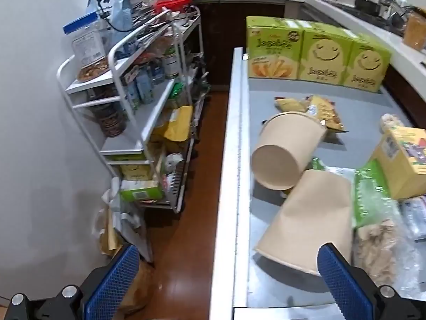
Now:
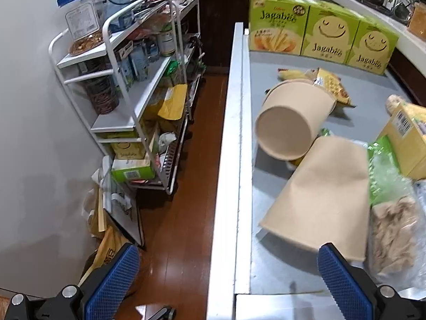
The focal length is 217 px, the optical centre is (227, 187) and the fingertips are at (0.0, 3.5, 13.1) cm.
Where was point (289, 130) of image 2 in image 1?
[279, 165]
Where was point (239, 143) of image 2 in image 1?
[237, 175]
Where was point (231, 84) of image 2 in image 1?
[231, 115]
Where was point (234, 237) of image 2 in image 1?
[233, 259]
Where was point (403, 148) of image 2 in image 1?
[391, 171]
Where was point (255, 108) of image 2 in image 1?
[253, 138]
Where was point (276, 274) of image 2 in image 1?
[271, 291]
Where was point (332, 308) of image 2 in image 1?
[325, 319]
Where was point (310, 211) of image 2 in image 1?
[298, 237]
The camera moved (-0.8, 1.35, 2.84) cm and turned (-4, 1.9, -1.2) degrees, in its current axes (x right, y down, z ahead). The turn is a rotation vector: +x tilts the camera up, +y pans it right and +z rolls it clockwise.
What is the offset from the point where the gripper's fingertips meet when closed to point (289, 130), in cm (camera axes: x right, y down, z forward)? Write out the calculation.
Same point in image 1: (279, 165)
Lens distortion: too large to triangulate
Depth ≈ 17.3 cm
Right of the camera ≈ 5.3 cm
Down from the camera ≈ -4.9 cm
From the fingertips = (right, down, depth) - fingertips = (5.3, -4.9, 17.3) - (0.0, 3.5, 13.1) = (5.3, -8.4, 4.2) cm
If I closed now, would that point be between the fingertips? no
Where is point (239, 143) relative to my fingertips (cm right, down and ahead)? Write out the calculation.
Same point in image 1: (237, 175)
Lens distortion: small
Corrected for the turn = (237, 175) rotated by (4, -1.9, 1.2) degrees = (230, 160)
Shift in y = 160 - 143 = 17 px
Pixels from centre = 160 - 187 = -27 px
Depth = (focal length · move down - pixels from centre · move ahead) / shift = (217 · 1.35 - (-27) · 2.84) / 17 = (292.95 - (-76.68)) / 17 = 369.63 / 17 = 21.7 cm
Right of the camera = (x - centre x) · depth / focal length = (239 - 227) · 21.7 / 217 = 1.2 cm
Down from the camera = (y - centre y) · depth / focal length = (143 - 187) · 21.7 / 217 = -4.4 cm
From the fingertips = (right, down, depth) - fingertips = (1.2, -4.4, 21.7) - (0.0, 3.5, 13.1) = (1.2, -7.9, 8.6) cm
If I closed now, would that point be between the fingertips? no
